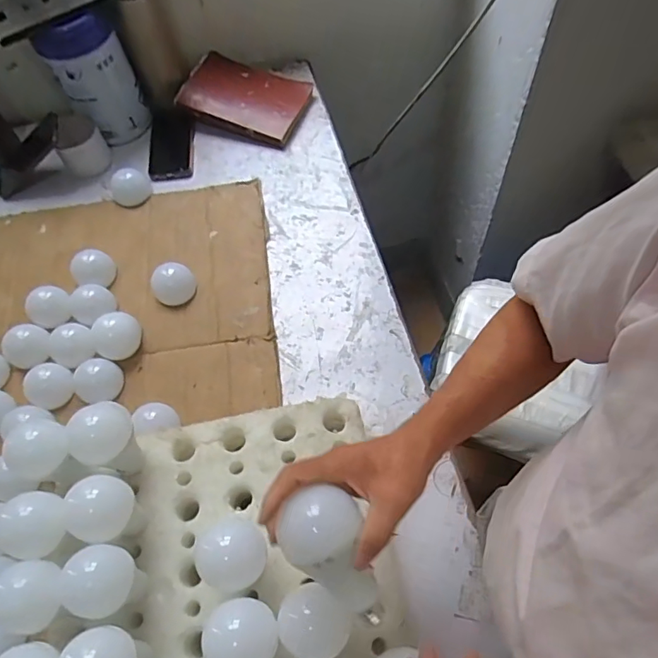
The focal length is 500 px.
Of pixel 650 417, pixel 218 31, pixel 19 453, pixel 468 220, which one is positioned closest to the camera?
pixel 650 417

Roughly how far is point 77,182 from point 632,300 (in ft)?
3.047

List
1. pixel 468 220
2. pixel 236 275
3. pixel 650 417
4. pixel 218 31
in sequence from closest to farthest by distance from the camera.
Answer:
1. pixel 650 417
2. pixel 236 275
3. pixel 218 31
4. pixel 468 220

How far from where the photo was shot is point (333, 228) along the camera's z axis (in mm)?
835

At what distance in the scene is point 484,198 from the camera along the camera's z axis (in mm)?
1120

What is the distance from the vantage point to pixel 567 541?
302mm

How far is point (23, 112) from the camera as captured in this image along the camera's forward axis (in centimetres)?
100.5

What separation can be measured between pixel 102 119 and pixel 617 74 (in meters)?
0.896

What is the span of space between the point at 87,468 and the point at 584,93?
1008mm

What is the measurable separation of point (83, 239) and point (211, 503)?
535 millimetres

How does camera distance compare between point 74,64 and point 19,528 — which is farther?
point 74,64

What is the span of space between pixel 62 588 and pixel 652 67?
1161 mm

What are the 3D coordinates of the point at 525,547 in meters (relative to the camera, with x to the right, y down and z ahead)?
(0.155, 0.173, 0.371)

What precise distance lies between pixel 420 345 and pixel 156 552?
3.899 feet

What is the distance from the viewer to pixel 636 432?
0.261m

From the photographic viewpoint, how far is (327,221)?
842mm

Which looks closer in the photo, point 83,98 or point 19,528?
point 19,528

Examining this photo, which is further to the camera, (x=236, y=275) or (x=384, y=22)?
(x=384, y=22)

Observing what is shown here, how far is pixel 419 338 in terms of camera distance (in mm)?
1610

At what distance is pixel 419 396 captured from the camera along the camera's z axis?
674 millimetres

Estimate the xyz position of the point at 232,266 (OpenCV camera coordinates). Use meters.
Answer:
(-0.150, -0.093, 0.808)

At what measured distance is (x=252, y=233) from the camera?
835mm

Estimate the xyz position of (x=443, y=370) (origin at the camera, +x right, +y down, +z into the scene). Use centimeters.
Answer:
(21.5, 8.2, 92.6)
